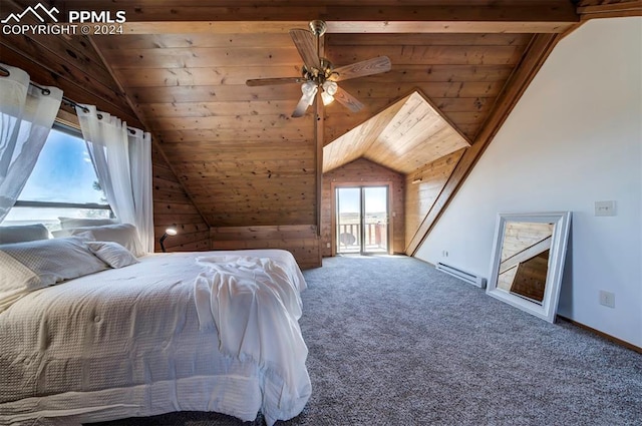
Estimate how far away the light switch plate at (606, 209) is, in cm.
199.6
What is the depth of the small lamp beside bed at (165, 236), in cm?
285.8
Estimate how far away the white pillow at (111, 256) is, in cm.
179.3
